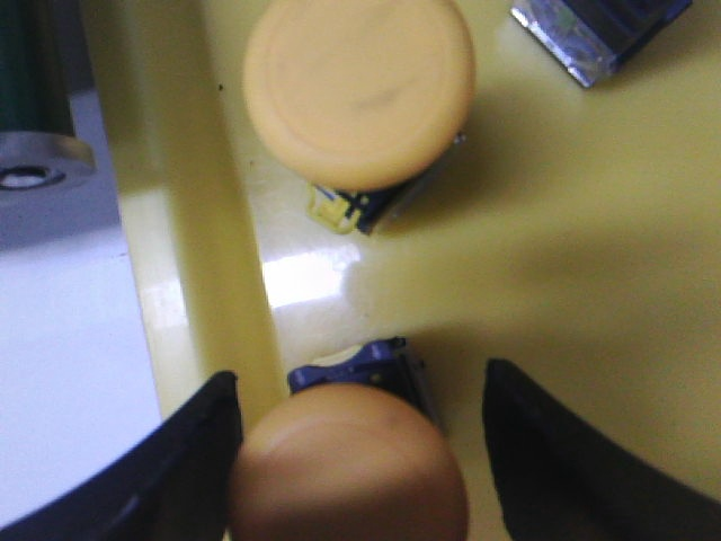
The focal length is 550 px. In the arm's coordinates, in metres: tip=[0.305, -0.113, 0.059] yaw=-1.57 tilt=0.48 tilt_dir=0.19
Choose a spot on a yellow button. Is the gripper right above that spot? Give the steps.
Yellow button: pixel (358, 85)
Spot straight below the gripper: (371, 409)
Gap right in the image ~ 0.003 m
Gap up in the image ~ 0.056 m
Image right, in the arm's axes = (cos(yaw), sin(yaw)) = (cos(-1.57), sin(-1.57)) = (0.001, -1.000)
Image up, in the arm's axes = (-sin(yaw), cos(yaw)) = (1.000, 0.001)
Move = gap right * image right + gap up * image up = 0.003 * (0.001, -1.000) + 0.056 * (1.000, 0.001) = (0.056, -0.003) m
Goal = tip + move = (0.305, -0.113) + (0.056, -0.003) = (0.361, -0.116) m
Distance to move = sqrt(0.056**2 + (-0.003)**2) = 0.056 m
Lined up (within 0.02 m)? 0.056 >= 0.02, so no
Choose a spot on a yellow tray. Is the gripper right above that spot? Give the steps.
Yellow tray: pixel (559, 253)
Spot straight below the gripper: (371, 409)
Gap right in the image ~ 0.051 m
Gap up in the image ~ 0.037 m
Image right, in the arm's axes = (cos(yaw), sin(yaw)) = (cos(-1.57), sin(-1.57)) = (0.001, -1.000)
Image up, in the arm's axes = (-sin(yaw), cos(yaw)) = (1.000, 0.001)
Move = gap right * image right + gap up * image up = 0.051 * (0.001, -1.000) + 0.037 * (1.000, 0.001) = (0.037, -0.051) m
Goal = tip + move = (0.305, -0.113) + (0.037, -0.051) = (0.342, -0.164) m
Distance to move = sqrt(0.037**2 + (-0.051)**2) = 0.063 m
Lined up (within 0.02 m)? 0.063 >= 0.02, so no
